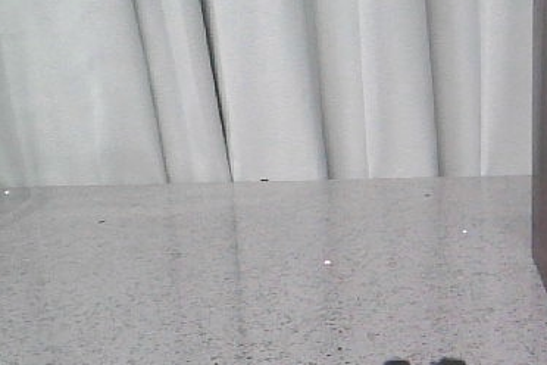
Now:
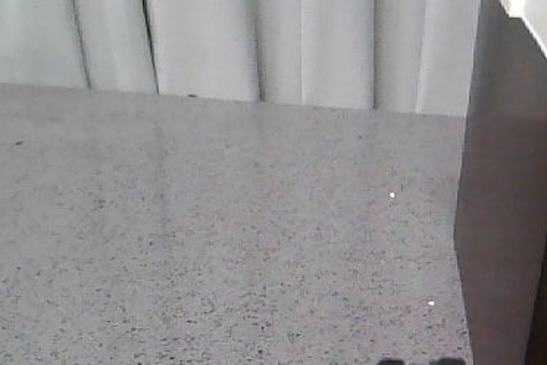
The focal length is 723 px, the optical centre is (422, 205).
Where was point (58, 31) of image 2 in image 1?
[140, 131]
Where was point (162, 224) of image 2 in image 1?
[237, 265]
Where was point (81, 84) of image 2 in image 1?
[161, 180]
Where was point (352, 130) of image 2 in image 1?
[418, 191]
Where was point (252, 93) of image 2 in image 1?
[320, 173]
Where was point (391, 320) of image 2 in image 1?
[474, 318]
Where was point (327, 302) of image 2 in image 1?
[405, 309]
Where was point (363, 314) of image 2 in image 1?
[445, 315]
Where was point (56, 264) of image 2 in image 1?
[134, 298]
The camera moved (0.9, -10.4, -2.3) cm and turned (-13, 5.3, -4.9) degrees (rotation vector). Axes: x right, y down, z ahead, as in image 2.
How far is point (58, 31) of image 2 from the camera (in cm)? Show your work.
Match in image 1: (140, 131)
Lens distortion: small
Corrected for the turn = (140, 131) rotated by (13, -5.3, 4.9) degrees = (57, -79)
Shift in y = -79 - 31 = -110 px
Pixels from centre = -79 - 205 = -284 px
Depth = (focal length × move down - pixels from centre × move ahead) / shift = (723 × (-10.4) - (-284) × (-2.3)) / (-110) = (-7519.2 - 653.2) / (-110) = -8172.4 / (-110) = 74.3 cm
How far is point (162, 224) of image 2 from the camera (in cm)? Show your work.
Match in image 1: (237, 265)
Lens distortion: small
Corrected for the turn = (237, 265) rotated by (13, -5.3, 4.9) degrees = (164, 80)
Shift in y = 80 - 224 = -144 px
Pixels from centre = 80 - 205 = -125 px
Depth = (focal length × move down - pixels from centre × move ahead) / shift = (723 × (-10.4) - (-125) × (-2.3)) / (-144) = (-7519.2 - 287.5) / (-144) = -7806.7 / (-144) = 54.2 cm
